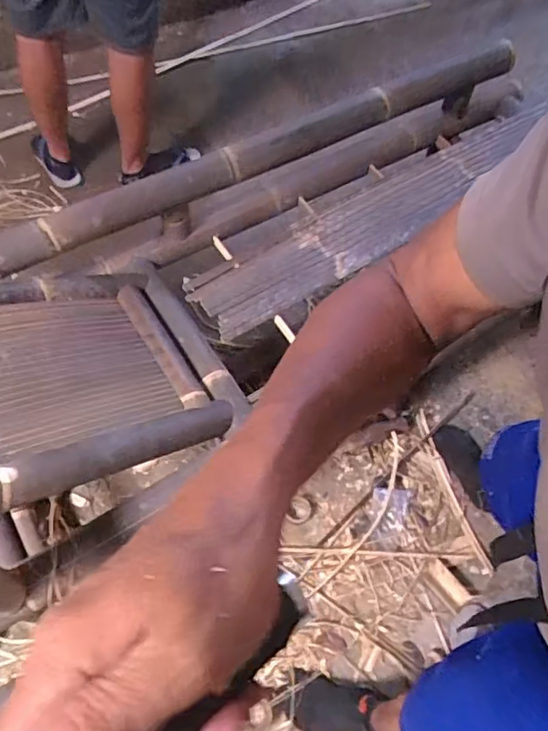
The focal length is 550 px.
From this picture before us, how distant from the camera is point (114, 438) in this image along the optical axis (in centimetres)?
90.0

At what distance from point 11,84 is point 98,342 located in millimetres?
1522

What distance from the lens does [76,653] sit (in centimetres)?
17.0

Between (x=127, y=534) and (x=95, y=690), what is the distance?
2.624ft

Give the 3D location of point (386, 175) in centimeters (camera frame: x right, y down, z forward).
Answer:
(27.5, -46.1, 132.7)

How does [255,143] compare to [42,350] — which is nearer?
[42,350]

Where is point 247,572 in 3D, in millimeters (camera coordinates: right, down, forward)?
(-9, 73, 193)

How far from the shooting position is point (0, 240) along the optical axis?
0.979 meters

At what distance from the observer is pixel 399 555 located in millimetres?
1256

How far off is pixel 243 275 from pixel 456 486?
2.396 ft

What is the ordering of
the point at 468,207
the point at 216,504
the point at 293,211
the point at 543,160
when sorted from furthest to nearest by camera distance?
1. the point at 293,211
2. the point at 468,207
3. the point at 543,160
4. the point at 216,504

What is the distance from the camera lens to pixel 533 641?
0.656m

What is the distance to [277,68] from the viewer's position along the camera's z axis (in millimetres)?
2019

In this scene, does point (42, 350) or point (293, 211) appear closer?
point (42, 350)

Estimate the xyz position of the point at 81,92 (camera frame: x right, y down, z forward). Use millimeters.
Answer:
(-620, -879, 1758)

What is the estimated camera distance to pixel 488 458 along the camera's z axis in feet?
3.023

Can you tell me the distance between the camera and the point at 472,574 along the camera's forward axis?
1.244m

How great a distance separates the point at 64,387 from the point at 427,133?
1065 mm

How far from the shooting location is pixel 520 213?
0.294 metres

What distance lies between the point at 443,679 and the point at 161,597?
2.313ft

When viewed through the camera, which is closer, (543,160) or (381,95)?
(543,160)

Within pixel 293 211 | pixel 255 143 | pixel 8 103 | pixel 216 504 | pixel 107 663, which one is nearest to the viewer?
pixel 107 663

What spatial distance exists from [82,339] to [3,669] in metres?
0.703
